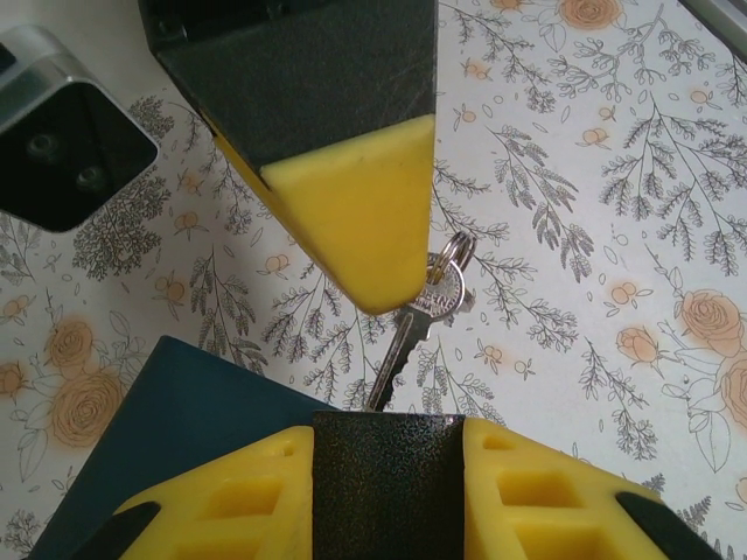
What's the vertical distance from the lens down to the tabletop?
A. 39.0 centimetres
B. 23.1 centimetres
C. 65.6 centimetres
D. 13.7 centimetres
B.
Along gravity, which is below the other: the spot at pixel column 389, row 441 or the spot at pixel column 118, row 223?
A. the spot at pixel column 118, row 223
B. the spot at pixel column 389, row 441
A.
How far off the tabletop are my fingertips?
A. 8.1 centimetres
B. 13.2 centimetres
B.
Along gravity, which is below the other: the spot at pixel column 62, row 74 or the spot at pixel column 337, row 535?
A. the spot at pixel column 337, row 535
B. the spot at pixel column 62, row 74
A.
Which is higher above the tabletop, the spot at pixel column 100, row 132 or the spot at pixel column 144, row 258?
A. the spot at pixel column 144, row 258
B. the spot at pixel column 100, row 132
B.
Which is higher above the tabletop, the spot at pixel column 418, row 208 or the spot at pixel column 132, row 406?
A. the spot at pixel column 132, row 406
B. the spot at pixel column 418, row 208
B.
